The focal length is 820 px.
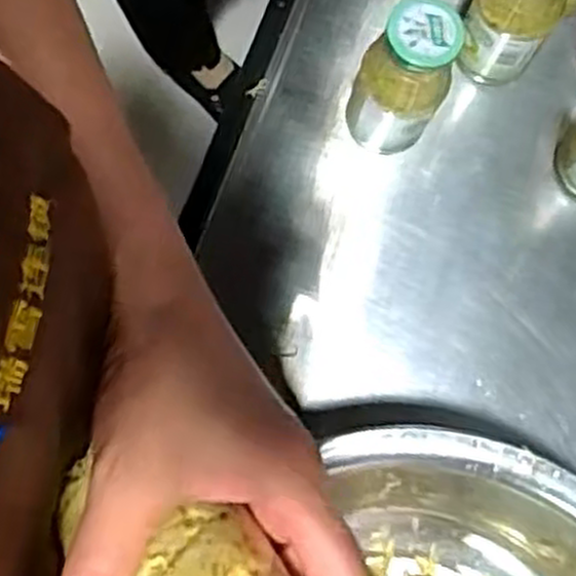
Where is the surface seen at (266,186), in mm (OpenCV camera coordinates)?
(-17, -84, 658)

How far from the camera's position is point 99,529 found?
26.0 cm

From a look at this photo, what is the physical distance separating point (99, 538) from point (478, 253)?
1.465 feet

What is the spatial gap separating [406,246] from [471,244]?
0.051 meters

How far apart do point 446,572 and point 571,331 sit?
0.201m

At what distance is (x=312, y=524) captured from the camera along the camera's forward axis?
279mm

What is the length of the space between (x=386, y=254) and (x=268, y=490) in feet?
1.303

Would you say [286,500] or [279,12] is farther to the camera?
[279,12]

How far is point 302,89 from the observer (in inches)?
26.30

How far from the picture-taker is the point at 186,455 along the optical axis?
0.896 ft

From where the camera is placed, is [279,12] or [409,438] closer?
[409,438]

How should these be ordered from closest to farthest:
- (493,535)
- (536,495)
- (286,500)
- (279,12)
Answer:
(286,500) < (536,495) < (493,535) < (279,12)

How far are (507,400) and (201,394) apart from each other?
0.409 metres

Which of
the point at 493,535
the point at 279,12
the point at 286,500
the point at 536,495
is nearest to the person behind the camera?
the point at 286,500

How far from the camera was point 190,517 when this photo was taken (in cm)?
28.1

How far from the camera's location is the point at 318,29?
69.8cm

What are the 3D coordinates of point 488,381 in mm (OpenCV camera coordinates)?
(152, 67, 636)

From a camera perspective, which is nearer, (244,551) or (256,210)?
(244,551)

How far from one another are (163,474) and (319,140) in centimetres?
43.5

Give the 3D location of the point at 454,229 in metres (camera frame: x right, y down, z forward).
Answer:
(0.131, -0.048, 0.644)

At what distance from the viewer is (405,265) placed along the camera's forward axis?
2.132ft

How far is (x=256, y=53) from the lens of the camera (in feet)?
2.149

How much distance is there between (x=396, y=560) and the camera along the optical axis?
0.611 m
